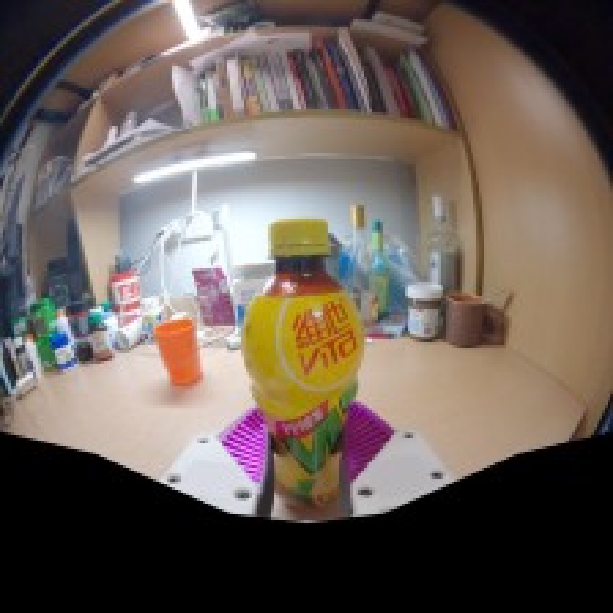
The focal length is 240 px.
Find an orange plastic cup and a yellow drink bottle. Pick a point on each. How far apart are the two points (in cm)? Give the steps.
Orange plastic cup: pixel (176, 343), depth ≈ 31.8 cm
Yellow drink bottle: pixel (302, 340), depth ≈ 8.5 cm
Offset across the image ≈ 20.1 cm
Depth offset = 31.8 - 8.5 = 23.3 cm
Distance = sqrt(offset across the image^2 + depth offset^2) = sqrt(20.1^2 + 23.3^2) = 30.8 cm
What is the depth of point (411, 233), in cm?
75.4
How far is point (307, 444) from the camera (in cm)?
9.7
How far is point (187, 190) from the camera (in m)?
0.69
